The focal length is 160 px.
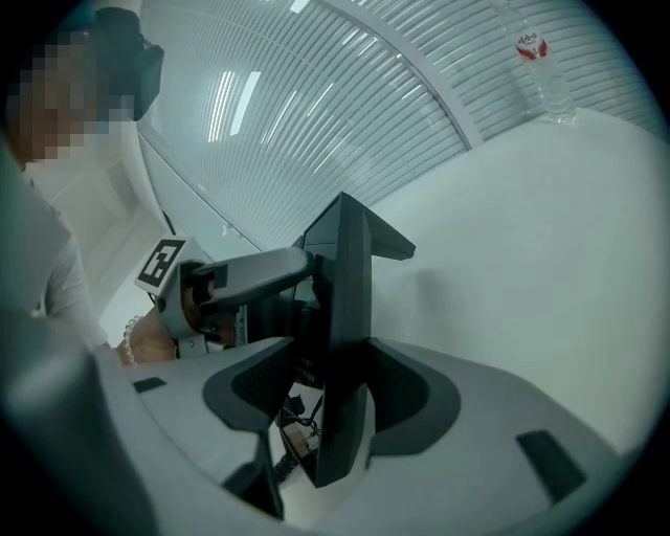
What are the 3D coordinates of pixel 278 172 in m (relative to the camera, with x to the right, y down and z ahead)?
(-0.208, -0.339, 0.514)

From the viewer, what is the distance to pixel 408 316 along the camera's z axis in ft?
0.501

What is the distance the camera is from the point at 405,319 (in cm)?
15.3

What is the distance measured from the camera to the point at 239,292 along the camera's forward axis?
9.7 cm

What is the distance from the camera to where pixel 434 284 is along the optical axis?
0.497 ft

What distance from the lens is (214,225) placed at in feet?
3.255

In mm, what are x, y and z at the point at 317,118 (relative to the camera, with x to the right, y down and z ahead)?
(-49, -402, 343)

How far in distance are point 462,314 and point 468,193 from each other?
0.613ft

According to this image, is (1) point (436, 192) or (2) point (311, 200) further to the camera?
(2) point (311, 200)

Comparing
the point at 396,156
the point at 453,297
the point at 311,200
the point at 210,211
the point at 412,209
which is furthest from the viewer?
the point at 210,211

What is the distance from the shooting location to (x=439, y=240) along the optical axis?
0.180 meters

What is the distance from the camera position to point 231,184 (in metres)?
0.632

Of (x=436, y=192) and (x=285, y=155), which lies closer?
(x=436, y=192)

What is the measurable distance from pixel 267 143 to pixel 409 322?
63.7cm

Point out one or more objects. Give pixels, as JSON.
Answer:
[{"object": "clear bottle", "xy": [539, 63]}, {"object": "cable", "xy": [285, 420]}]

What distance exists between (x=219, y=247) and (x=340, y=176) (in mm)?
1366

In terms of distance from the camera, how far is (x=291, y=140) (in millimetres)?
414

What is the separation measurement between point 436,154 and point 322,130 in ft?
1.014
